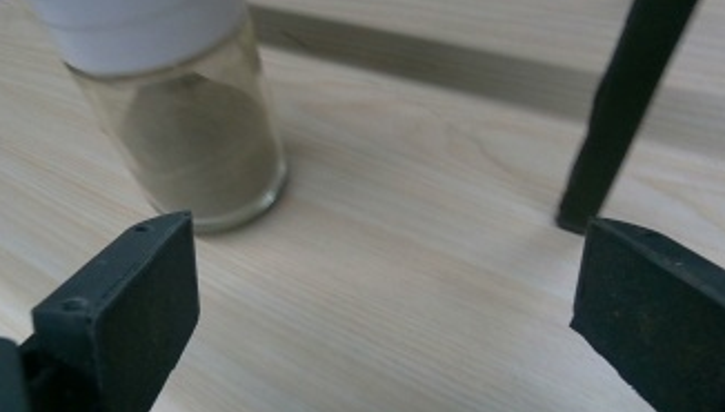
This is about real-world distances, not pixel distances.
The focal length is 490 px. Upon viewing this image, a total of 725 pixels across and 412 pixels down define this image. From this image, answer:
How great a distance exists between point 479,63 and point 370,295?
0.511 feet

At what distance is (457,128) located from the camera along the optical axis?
0.237 m

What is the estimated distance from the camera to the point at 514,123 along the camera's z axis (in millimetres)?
237

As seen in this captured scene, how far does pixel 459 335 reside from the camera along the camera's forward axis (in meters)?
0.170

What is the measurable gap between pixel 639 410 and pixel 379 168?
132 millimetres

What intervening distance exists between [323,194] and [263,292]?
5.3 centimetres

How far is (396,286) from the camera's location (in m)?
0.182

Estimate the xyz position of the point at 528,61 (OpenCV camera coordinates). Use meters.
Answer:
(0.090, -0.079, 0.268)

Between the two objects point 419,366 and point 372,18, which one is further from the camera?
point 372,18

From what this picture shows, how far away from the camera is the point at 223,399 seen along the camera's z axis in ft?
0.516

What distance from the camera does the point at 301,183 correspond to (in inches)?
8.58

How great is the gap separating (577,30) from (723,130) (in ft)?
0.315

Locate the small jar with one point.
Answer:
(181,130)

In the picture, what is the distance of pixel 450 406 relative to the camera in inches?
6.14

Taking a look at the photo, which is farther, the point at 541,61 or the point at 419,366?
the point at 541,61

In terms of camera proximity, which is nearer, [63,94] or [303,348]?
[303,348]

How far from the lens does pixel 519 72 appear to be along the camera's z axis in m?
0.262

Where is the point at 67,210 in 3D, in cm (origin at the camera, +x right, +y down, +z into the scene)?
(-13.5, 0.2, 21.5)
